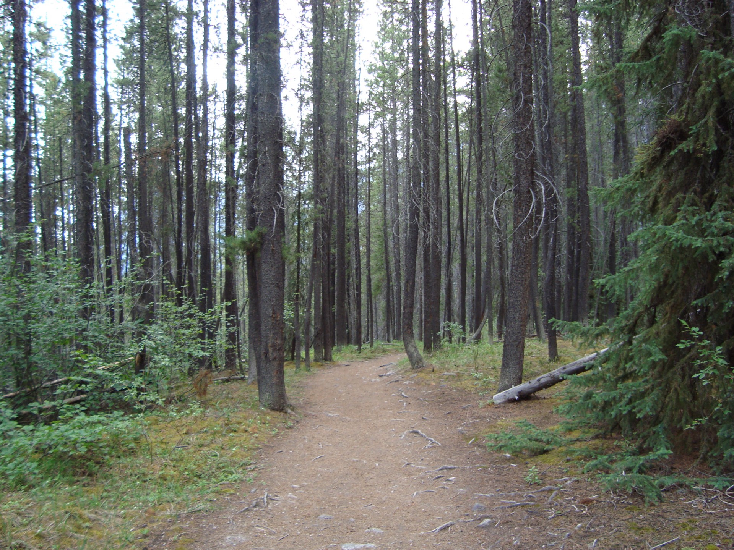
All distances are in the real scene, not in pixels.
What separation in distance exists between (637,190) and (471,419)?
485 centimetres

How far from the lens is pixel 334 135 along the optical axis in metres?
18.7

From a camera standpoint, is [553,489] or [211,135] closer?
[553,489]

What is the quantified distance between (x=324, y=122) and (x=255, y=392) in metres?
11.6

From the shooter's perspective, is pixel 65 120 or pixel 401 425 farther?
pixel 65 120

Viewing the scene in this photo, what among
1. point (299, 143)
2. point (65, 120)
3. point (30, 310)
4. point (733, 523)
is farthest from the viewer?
point (65, 120)

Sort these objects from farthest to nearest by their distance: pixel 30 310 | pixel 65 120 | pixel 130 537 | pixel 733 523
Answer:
pixel 65 120 → pixel 30 310 → pixel 130 537 → pixel 733 523

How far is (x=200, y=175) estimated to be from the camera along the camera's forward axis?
1443 centimetres

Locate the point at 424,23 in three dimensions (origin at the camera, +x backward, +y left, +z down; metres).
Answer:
(-13.15, -1.74, -7.60)

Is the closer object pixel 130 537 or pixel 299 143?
pixel 130 537

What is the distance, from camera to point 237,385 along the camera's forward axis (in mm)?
12562

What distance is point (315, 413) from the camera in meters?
9.97

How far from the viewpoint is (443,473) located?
19.2 feet

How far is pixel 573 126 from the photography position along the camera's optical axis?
619 inches

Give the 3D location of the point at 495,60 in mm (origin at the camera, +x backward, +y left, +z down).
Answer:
(-15383, -4539, -7587)

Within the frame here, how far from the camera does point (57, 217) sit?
927 inches

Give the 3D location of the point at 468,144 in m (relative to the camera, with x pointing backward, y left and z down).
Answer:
(-22.72, -5.29, -6.80)

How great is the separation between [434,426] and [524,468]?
2.70 meters

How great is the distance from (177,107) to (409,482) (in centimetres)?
1662

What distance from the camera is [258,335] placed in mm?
10711

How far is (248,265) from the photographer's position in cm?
991

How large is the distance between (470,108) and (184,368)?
16129 millimetres

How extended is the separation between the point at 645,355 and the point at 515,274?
4.08 m
